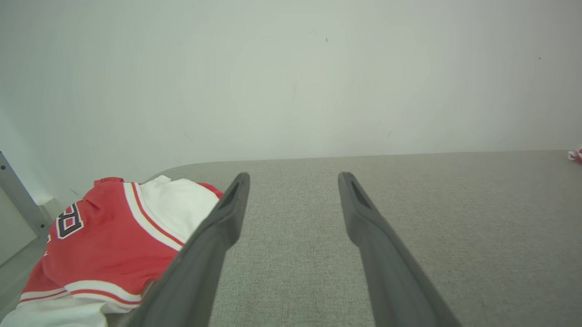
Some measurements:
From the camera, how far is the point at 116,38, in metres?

approx. 0.539 m

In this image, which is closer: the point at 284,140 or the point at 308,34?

the point at 308,34

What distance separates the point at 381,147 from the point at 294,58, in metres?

approx. 0.357 m

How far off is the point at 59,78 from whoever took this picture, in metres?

approx. 0.574 m

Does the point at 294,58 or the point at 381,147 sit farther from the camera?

the point at 381,147

